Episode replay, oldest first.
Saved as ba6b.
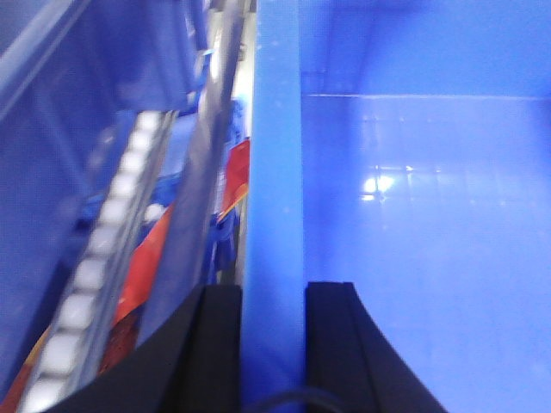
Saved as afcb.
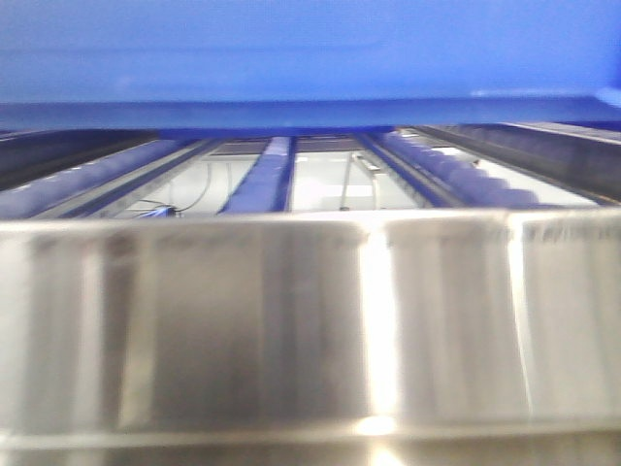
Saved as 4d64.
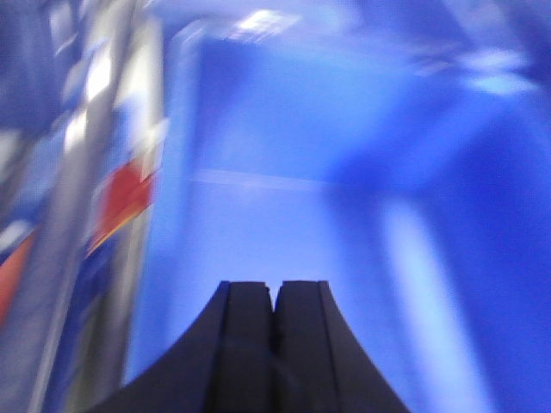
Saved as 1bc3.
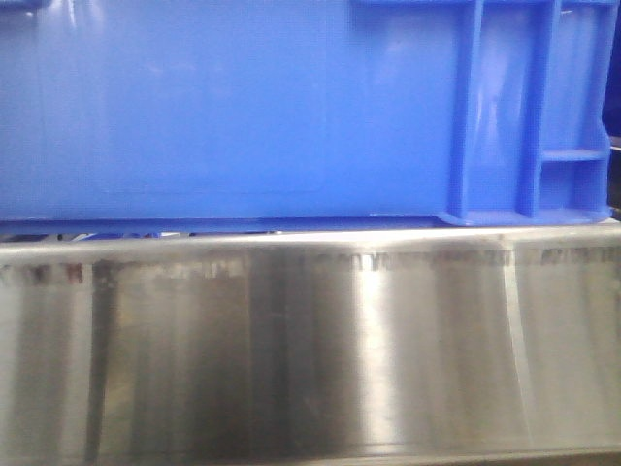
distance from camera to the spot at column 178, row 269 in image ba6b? 36.3 centimeters
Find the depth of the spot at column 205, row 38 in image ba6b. 52.6 centimeters
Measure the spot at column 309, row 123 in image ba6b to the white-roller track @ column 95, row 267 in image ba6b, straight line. 24.2 centimeters
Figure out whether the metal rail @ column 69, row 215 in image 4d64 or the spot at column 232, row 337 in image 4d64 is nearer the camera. the spot at column 232, row 337 in image 4d64
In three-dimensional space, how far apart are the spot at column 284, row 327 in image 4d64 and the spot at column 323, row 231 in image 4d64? 35.4 centimeters
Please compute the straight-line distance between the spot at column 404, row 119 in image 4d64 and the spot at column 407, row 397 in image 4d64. 24.9 centimeters
